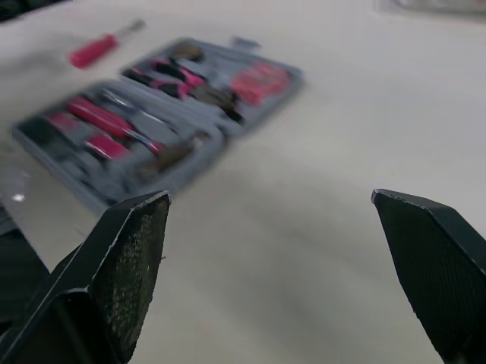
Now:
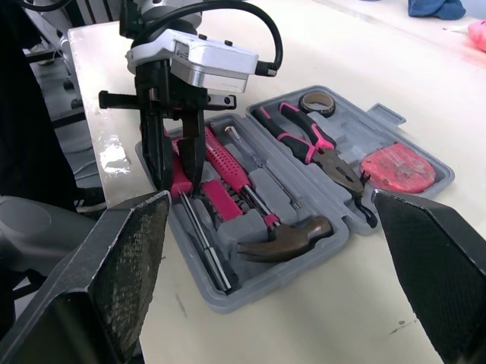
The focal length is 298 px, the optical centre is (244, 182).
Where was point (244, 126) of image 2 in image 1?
[117, 86]
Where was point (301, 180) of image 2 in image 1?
[178, 110]
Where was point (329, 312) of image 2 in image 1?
[220, 198]
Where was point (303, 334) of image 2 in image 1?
[200, 220]
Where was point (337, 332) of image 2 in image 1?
[229, 209]
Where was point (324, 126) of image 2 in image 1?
[193, 67]
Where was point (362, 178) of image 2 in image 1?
[233, 97]
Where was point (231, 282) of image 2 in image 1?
hidden
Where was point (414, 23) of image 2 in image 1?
out of view
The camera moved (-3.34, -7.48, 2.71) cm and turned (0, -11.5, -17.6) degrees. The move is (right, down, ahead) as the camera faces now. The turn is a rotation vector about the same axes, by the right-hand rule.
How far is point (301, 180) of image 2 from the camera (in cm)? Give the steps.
Same point in image 1: (178, 110)
Lens distortion: small
Without the rotation = (178, 110) rotated by (0, 11.5, 17.6) degrees = (262, 104)
Disparity in y = 104 − 180 = -76 px
Pixels from centre = 104 − 182 = -78 px
Depth = (focal length × move down − pixels from centre × move ahead) / disparity = (298 × (-7.48) − (-78) × 2.71) / (-76) = (-2229.04 − (-211.38)) / (-76) = -2017.66 / (-76) = 26.5 cm
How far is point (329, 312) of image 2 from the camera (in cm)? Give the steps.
Same point in image 1: (220, 198)
Lens distortion: small
Without the rotation = (220, 198) rotated by (0, 11.5, 17.6) degrees = (275, 199)
Disparity in y = 199 − 312 = -113 px
Pixels from centre = 199 − 182 = 17 px
Depth = (focal length × move down − pixels from centre × move ahead) / disparity = (298 × (-7.48) − 17 × 2.71) / (-113) = (-2229.04 − 46.07) / (-113) = -2275.11 / (-113) = 20.1 cm
